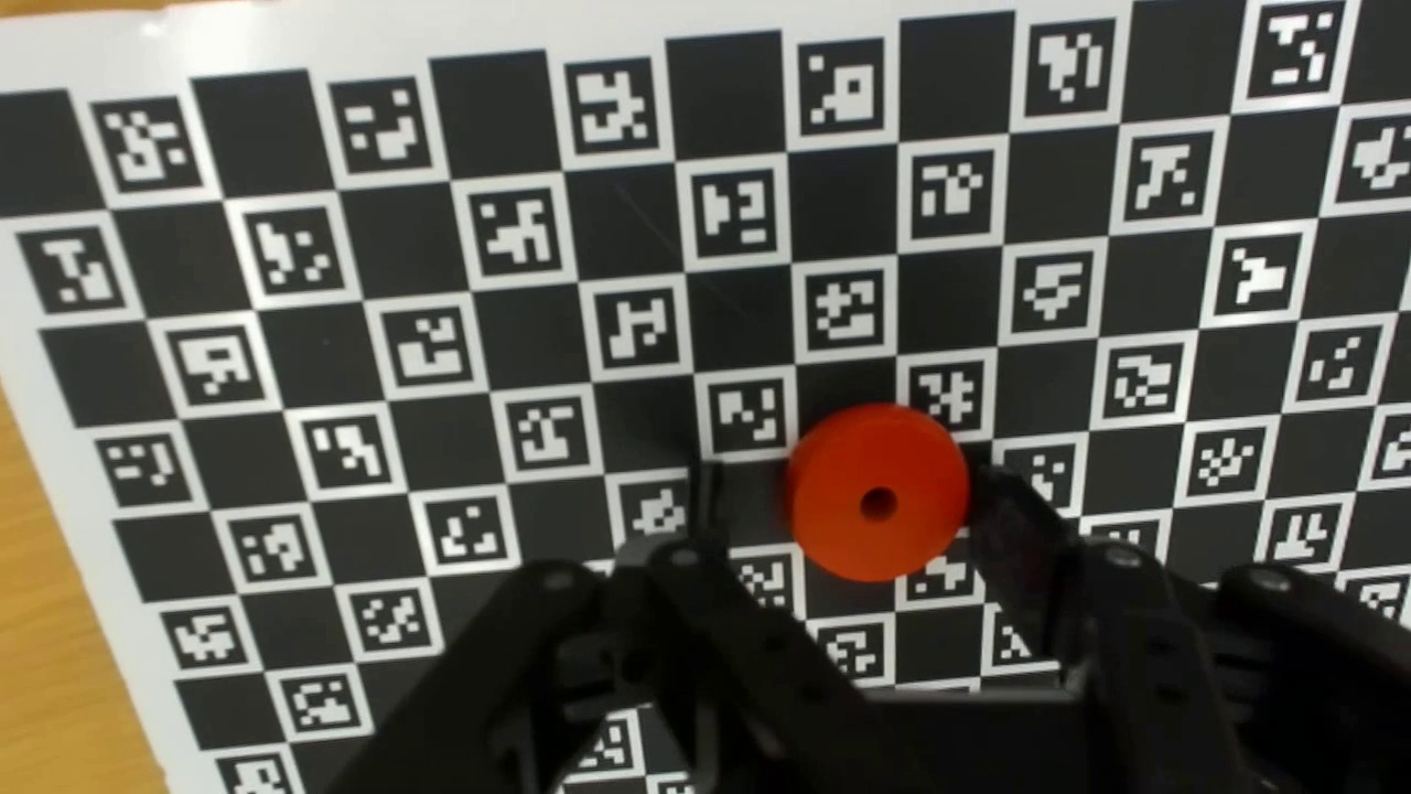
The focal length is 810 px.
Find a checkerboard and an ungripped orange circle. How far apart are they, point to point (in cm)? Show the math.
Checkerboard: at (541, 331), depth ~ 15.4 cm
Ungripped orange circle: at (878, 468), depth ~ 15.6 cm
Offset across the image ~ 7.0 cm
Depth offset = 15.6 - 15.4 = 0.2 cm
Straight-line distance = sqrt(offset across the image**2 + depth offset**2) = sqrt(7.0**2 + 0.2**2) = 7.0 cm
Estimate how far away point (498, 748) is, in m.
0.087
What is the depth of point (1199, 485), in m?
0.172
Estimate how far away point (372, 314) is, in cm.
15.1
